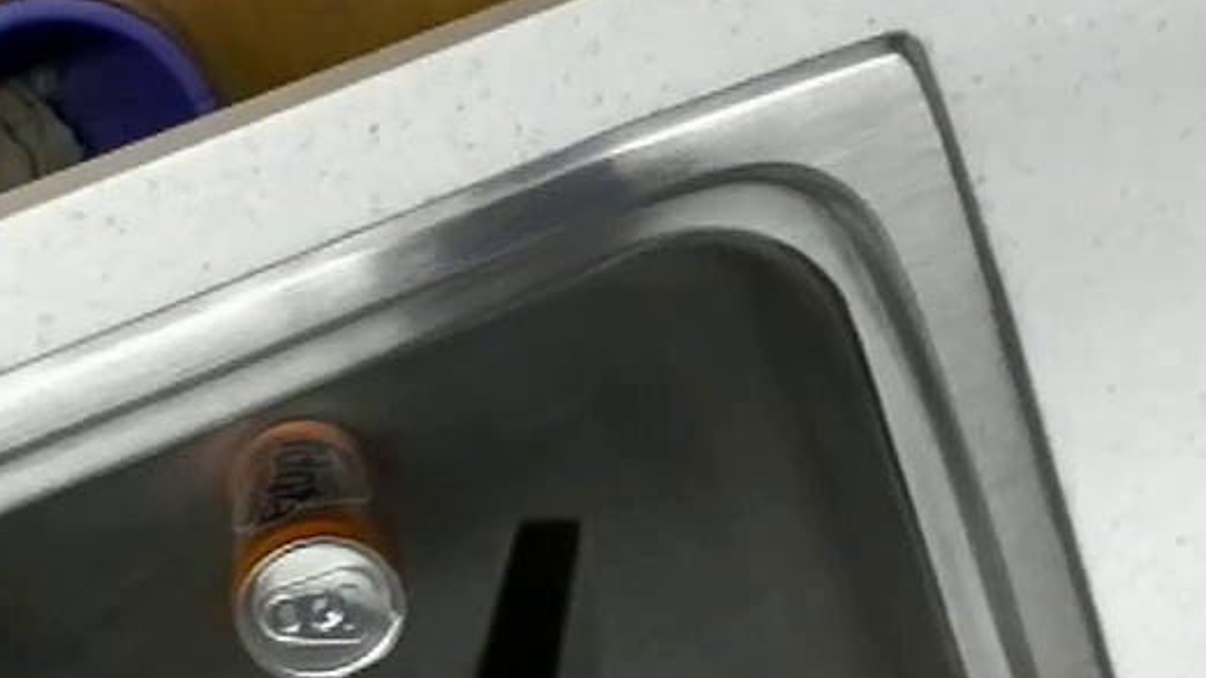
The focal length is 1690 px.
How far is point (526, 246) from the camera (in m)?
0.503
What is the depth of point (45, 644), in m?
0.640
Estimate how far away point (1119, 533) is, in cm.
59.5
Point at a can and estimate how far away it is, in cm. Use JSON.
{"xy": [315, 584], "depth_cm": 54.6}
